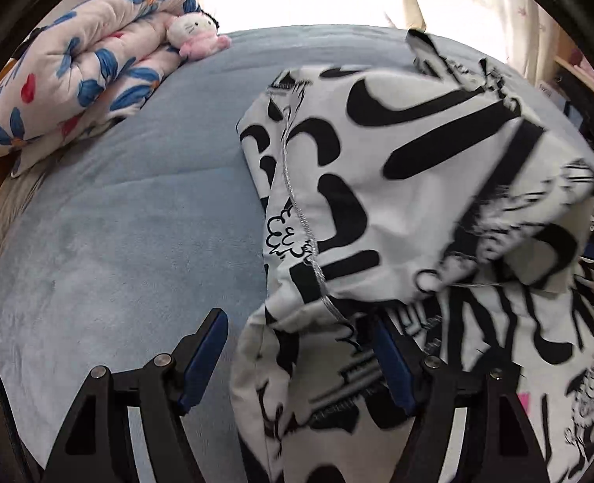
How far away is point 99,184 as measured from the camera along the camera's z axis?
26.0 cm

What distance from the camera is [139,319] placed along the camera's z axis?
0.143m

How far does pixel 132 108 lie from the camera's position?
408 mm

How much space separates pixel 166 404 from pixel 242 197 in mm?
176

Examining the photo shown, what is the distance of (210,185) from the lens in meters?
0.217

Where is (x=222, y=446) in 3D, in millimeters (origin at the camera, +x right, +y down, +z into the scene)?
(-44, 119, 97)

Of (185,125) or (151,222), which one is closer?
(151,222)

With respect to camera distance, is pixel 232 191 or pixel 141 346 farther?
pixel 232 191

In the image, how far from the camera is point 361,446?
0.279 ft

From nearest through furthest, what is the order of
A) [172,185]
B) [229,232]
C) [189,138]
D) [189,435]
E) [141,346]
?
[189,435]
[141,346]
[229,232]
[172,185]
[189,138]

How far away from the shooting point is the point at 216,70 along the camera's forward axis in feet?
1.437

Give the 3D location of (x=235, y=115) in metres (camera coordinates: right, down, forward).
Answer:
(-0.086, -0.180, 0.300)

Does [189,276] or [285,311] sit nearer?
[285,311]

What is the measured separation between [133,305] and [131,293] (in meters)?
0.011

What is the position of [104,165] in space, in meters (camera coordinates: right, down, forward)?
(-0.323, -0.132, 0.291)

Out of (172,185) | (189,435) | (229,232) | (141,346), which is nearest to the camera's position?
(189,435)

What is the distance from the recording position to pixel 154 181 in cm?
23.6

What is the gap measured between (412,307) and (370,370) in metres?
0.044

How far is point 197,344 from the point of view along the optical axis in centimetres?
8.1

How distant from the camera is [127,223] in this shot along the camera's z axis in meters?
0.201

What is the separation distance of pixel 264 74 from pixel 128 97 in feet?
1.129

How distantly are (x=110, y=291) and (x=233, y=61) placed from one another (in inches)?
22.79

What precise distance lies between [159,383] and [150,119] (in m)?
0.475
